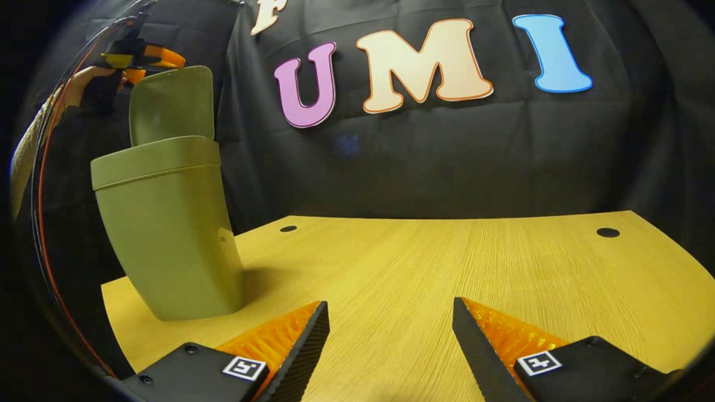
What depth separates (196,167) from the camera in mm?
275

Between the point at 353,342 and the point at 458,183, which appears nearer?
the point at 353,342

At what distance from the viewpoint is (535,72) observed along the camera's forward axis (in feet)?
1.360

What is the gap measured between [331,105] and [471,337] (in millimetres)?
784

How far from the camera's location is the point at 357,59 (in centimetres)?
65.2

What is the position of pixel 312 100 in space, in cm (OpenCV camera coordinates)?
(-16.2, -37.9, 77.7)

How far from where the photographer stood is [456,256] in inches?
16.85

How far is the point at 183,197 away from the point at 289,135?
0.661 m

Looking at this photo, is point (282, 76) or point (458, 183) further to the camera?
point (282, 76)

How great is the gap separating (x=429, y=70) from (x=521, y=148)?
1.092 feet

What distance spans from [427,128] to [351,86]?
28.2 cm

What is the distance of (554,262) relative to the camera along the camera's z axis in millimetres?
310

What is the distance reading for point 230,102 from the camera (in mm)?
918

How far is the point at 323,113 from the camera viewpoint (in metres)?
0.769

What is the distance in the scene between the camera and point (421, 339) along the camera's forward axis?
0.772 ft

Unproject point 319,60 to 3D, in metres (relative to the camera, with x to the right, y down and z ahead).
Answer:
(-0.143, -0.532, 0.717)

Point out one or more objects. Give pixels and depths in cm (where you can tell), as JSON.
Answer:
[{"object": "wooden tabletop", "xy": [453, 272], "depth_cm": 37.4}, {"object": "bin", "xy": [170, 233]}]

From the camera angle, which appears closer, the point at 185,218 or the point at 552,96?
the point at 185,218
